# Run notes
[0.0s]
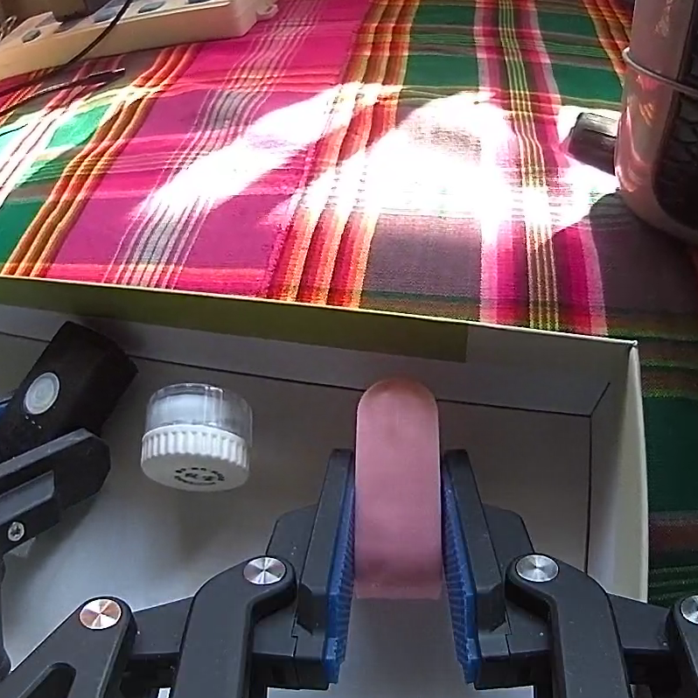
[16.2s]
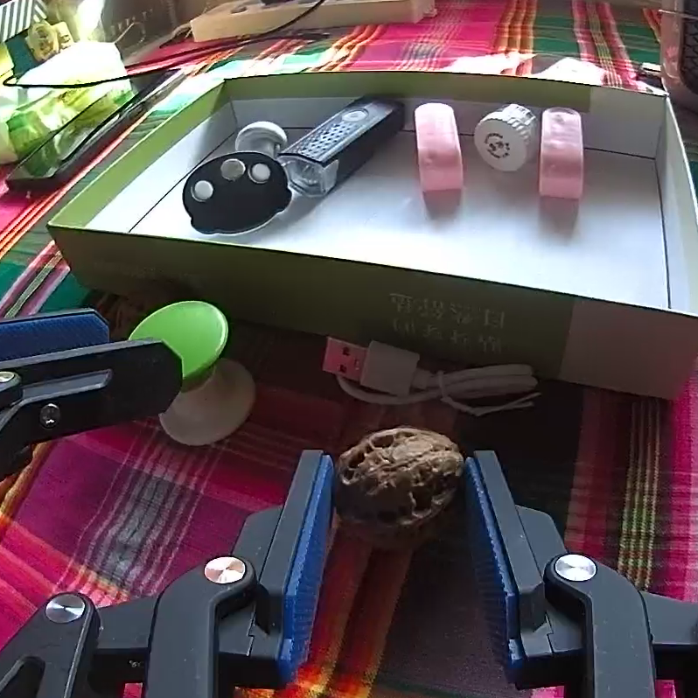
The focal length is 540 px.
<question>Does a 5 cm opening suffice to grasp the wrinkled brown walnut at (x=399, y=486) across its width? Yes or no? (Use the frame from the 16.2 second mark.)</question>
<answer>yes</answer>
